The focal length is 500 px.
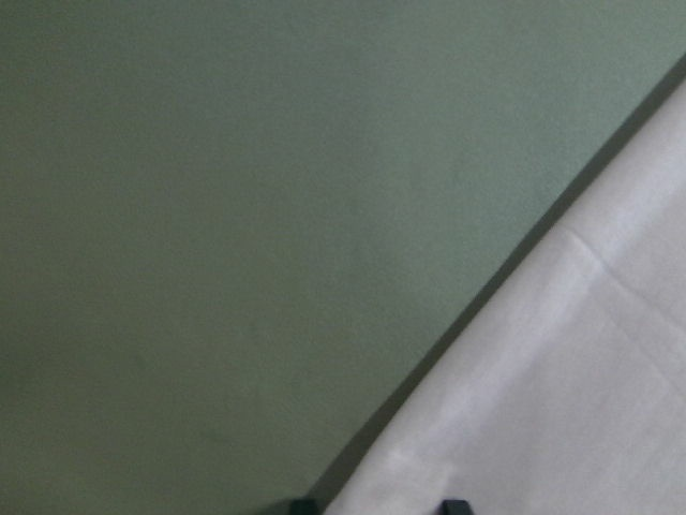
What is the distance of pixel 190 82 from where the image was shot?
15.4 centimetres

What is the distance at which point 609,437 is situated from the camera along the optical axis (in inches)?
5.99

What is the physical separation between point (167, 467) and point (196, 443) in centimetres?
1.1

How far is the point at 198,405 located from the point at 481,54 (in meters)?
0.14

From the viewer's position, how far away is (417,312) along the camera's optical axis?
0.15 metres

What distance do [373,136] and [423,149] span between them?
0.054ft

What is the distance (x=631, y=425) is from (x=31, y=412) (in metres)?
0.18

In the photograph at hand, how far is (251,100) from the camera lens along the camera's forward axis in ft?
0.51

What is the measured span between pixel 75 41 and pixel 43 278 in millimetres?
73

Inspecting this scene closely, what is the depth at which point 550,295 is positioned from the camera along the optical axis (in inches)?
6.17

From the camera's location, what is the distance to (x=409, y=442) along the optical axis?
15.0 centimetres

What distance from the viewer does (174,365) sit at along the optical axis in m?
0.15

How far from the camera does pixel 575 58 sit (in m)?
0.16

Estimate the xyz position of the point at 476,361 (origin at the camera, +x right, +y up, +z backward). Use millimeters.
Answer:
(41, -31, -154)

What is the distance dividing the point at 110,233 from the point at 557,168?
0.14 m

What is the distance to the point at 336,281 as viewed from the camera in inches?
6.05

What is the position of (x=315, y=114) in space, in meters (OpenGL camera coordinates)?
(-0.009, 0.046, -0.156)

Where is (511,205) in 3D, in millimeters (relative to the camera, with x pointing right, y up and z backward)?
(53, 17, -158)
